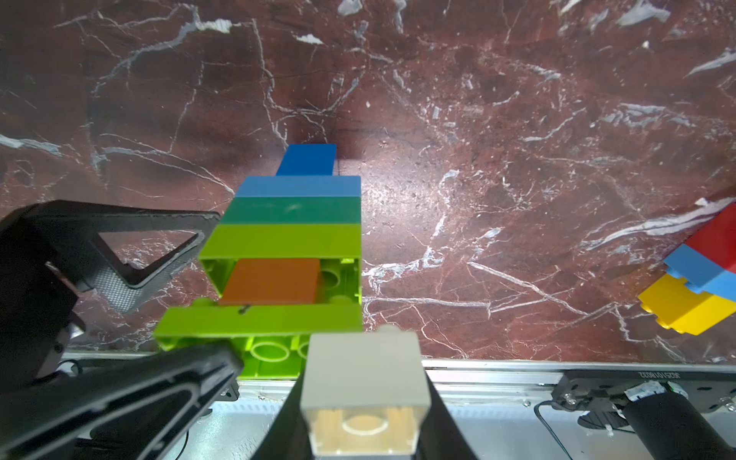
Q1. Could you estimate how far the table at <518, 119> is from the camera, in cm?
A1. ~16.8 cm

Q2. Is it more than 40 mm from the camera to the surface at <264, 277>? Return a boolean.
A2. true

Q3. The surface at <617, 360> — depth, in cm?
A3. ~30.0 cm

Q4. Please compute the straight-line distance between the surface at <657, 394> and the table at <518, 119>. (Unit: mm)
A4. ~402 mm

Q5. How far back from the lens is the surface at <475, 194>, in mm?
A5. ~197 mm

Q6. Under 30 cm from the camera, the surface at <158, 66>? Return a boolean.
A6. true

